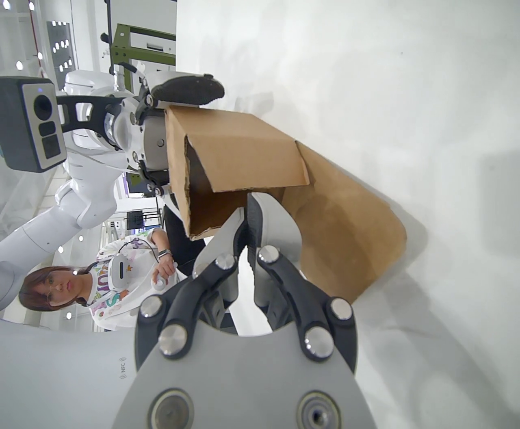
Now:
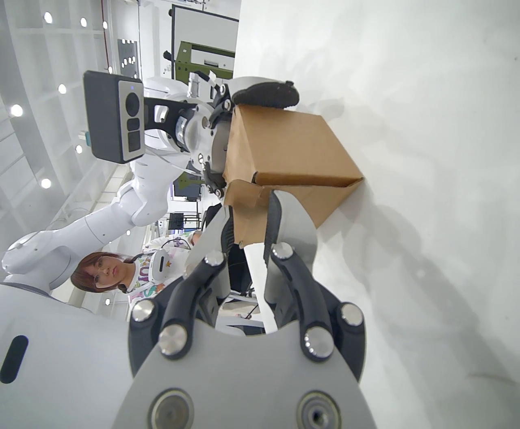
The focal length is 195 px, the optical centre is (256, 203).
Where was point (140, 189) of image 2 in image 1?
[81, 190]
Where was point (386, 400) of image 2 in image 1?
hidden
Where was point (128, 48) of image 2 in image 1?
[60, 31]
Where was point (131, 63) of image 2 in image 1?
[63, 47]
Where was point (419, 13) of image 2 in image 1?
[328, 10]
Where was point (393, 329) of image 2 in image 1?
hidden
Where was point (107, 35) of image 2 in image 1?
[34, 17]
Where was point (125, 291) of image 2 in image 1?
[85, 304]
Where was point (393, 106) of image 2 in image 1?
[310, 101]
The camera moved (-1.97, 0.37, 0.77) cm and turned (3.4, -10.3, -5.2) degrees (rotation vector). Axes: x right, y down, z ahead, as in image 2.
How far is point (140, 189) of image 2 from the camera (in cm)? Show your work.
In image 1: (81, 190)
Lens distortion: too large to triangulate
Depth ≈ 40.5 cm
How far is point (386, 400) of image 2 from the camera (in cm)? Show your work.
In image 1: hidden, so can't triangulate
Depth ≈ 11.3 cm
